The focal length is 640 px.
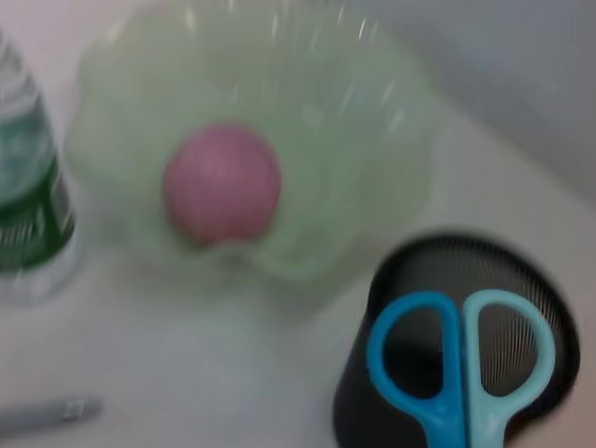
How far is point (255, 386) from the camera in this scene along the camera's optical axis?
32.6 centimetres

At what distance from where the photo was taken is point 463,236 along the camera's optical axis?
26.6 cm

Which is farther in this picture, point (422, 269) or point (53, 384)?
point (53, 384)

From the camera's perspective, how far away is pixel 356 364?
26.1 cm

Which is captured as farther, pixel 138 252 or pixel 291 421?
pixel 138 252

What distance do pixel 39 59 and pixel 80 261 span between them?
174mm

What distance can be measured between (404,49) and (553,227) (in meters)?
0.17

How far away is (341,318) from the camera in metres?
0.35

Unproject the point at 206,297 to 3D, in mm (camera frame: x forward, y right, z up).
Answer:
(354, -50, -41)

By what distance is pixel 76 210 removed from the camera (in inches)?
14.97

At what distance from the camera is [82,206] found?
383mm

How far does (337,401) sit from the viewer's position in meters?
0.31

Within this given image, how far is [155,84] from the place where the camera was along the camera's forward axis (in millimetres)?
407

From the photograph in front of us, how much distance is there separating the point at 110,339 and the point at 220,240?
76 millimetres

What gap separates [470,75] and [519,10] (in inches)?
2.39

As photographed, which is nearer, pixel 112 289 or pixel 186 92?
pixel 112 289

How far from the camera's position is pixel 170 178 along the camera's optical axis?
1.130 feet

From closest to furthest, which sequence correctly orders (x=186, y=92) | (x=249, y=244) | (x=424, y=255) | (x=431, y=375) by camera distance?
(x=431, y=375), (x=424, y=255), (x=249, y=244), (x=186, y=92)

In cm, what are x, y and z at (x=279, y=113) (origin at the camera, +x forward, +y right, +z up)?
(43.7, -1.3, 7.6)

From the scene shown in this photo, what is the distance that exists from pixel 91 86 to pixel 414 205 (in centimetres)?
19.9

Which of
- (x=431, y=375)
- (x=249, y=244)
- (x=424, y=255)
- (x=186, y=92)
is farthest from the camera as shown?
(x=186, y=92)

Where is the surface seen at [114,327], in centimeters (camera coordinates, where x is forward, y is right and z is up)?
(33.8, -9.6, -5.4)

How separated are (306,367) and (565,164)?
226 millimetres
